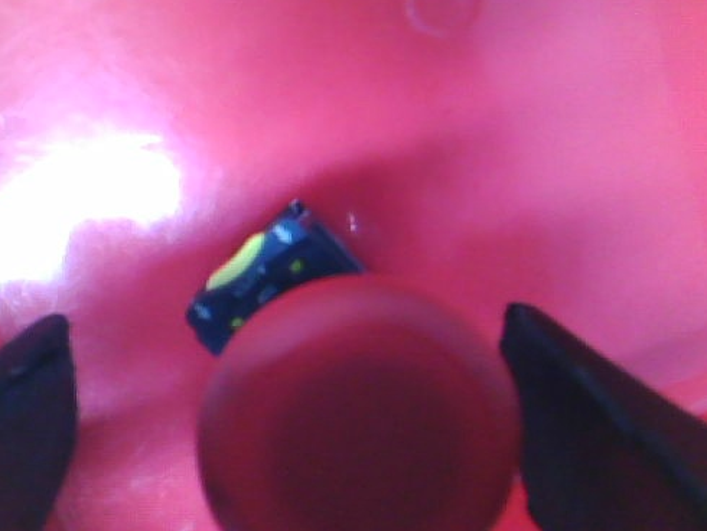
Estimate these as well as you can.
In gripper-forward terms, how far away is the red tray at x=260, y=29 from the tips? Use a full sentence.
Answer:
For the fingertips to be even with the red tray at x=260, y=29, the arm must advance 6.1 centimetres.
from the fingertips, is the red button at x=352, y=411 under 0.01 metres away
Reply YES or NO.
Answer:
NO
